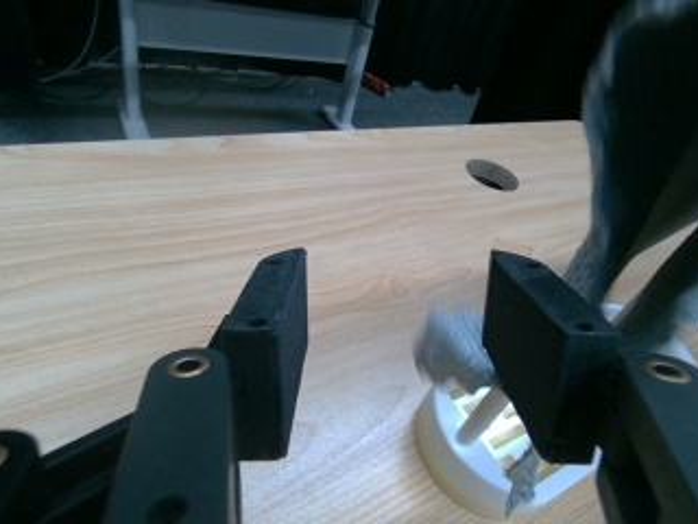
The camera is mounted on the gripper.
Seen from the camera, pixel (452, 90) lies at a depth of 2.46 meters.
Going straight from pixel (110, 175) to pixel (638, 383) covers 0.31 meters.
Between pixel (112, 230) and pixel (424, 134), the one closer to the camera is pixel (112, 230).
